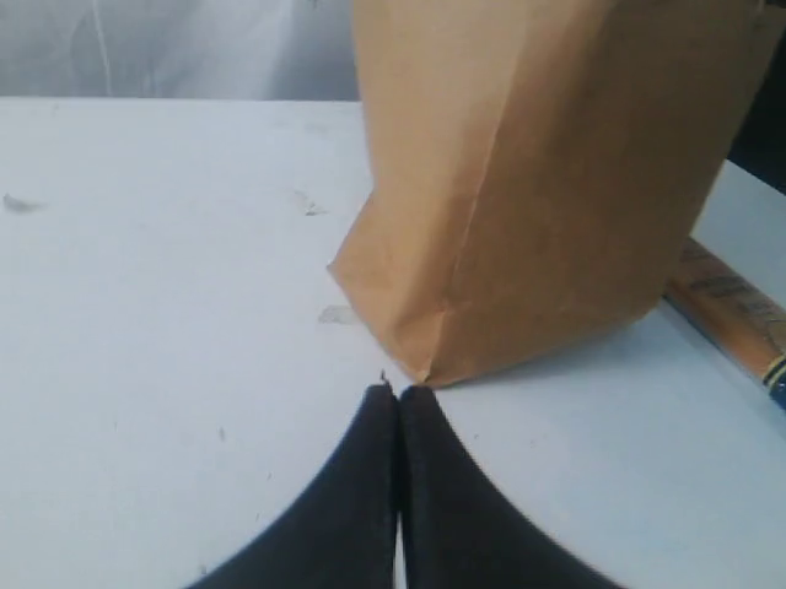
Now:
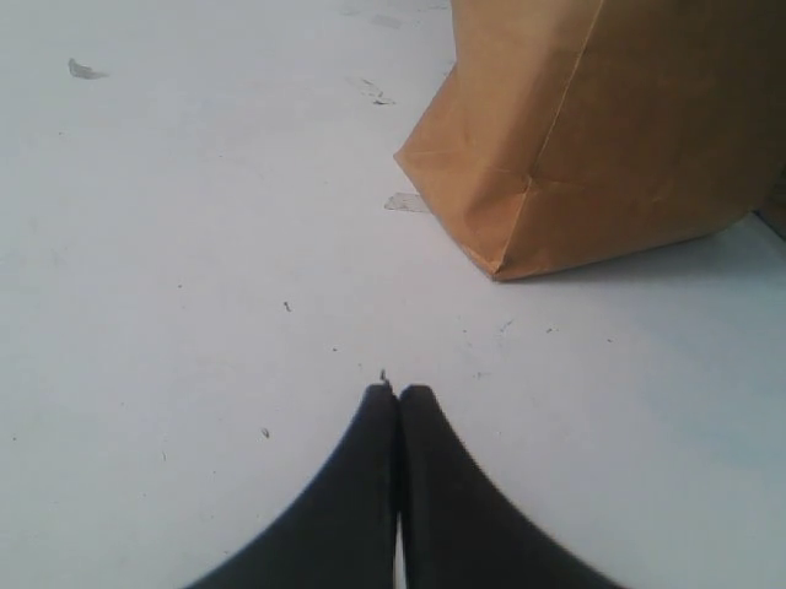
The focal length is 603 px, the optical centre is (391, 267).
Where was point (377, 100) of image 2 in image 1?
[309, 210]
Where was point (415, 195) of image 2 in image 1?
[347, 307]
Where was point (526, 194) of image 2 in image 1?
[444, 313]
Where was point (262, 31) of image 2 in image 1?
[197, 146]
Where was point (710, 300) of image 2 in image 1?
[619, 388]
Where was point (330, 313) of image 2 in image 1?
[269, 441]
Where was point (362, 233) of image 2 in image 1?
[298, 352]
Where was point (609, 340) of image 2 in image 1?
[530, 440]
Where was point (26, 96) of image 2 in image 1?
out of view
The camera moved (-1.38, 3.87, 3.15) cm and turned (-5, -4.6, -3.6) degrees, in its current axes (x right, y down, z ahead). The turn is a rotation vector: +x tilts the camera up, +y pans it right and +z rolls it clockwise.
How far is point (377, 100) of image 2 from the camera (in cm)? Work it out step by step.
Match in image 1: (309, 210)
Lens distortion: small
With the camera's turn undone = (309, 210) rotated by (5, 4.6, 3.6) degrees = (363, 153)
Parallax in y = 153 - 100 = 53 px
Pixels from centre = 153 - 267 = -114 px
Depth = (focal length * move down - pixels from centre * move ahead) / parallax = (603 * 3.87 - (-114) * 3.15) / 53 = (2333.61 - (-359.1)) / 53 = 2692.71 / 53 = 50.8 cm
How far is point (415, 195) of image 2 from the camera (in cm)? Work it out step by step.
Match in image 1: (347, 307)
Lens distortion: small
With the camera's turn undone = (347, 307) rotated by (5, 4.6, 3.6) degrees = (395, 253)
Parallax in y = 253 - 195 = 58 px
Pixels from centre = 253 - 267 = -14 px
Depth = (focal length * move down - pixels from centre * move ahead) / parallax = (603 * 3.87 - (-14) * 3.15) / 58 = (2333.61 - (-44.1)) / 58 = 2377.71 / 58 = 41.0 cm
